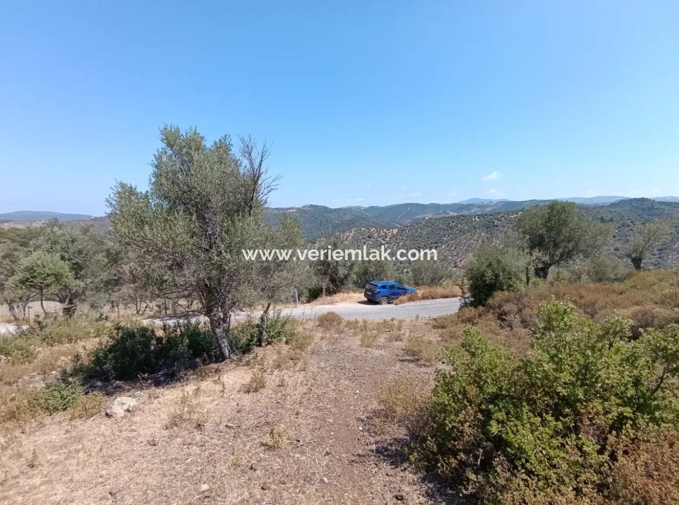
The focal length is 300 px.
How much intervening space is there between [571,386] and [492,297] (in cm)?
1014

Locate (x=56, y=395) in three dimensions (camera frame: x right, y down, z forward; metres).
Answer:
(-5.37, 2.70, 5.70)

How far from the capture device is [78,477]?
12.6ft

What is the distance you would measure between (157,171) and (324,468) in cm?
688

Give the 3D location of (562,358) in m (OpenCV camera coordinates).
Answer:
(2.24, 1.07, 3.02)

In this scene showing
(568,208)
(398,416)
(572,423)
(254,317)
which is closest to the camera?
(572,423)

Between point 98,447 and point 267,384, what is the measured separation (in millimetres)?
2895

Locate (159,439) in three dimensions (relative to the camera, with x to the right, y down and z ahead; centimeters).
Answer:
(-278, 289, 466)

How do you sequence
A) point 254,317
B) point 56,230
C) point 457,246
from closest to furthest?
1. point 254,317
2. point 56,230
3. point 457,246

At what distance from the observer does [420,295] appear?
2011 centimetres

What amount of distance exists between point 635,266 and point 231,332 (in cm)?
3618

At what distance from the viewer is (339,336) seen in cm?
1051

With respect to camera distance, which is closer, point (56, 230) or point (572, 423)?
point (572, 423)

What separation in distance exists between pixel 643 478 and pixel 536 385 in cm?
96

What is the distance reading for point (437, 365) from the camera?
289 inches

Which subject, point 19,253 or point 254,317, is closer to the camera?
point 254,317

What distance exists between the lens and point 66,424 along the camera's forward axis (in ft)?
16.8

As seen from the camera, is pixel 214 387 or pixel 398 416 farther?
pixel 214 387

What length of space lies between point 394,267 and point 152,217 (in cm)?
2914

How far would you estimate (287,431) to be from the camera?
475 centimetres

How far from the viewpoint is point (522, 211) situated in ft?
79.6

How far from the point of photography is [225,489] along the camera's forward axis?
3566 millimetres

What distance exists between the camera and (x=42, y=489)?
11.9 ft
